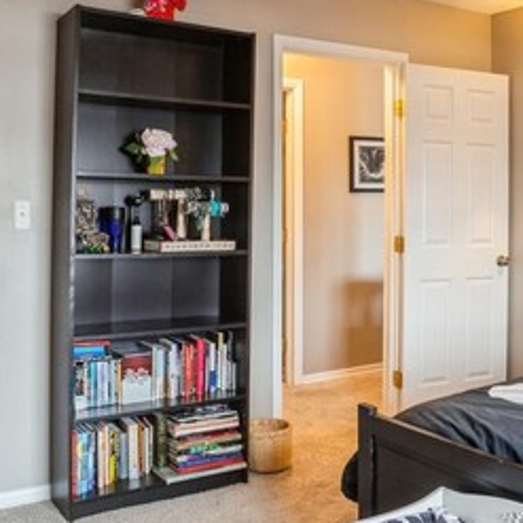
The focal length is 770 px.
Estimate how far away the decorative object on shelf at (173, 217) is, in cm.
337.5
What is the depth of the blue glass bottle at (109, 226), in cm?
327.7
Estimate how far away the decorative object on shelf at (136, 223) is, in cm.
331.4
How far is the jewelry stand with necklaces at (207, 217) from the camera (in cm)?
341.9
